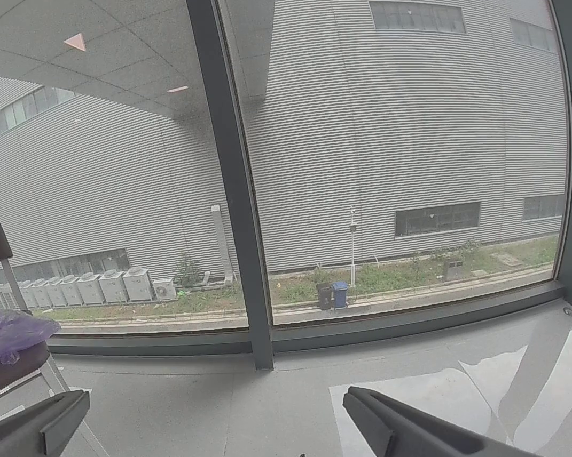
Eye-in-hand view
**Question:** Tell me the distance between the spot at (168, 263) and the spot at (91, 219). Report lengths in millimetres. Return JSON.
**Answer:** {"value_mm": 347}

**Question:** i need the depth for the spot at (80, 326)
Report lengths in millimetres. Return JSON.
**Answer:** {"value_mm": 1005}

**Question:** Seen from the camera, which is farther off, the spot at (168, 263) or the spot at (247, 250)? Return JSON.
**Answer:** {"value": "spot at (168, 263)"}

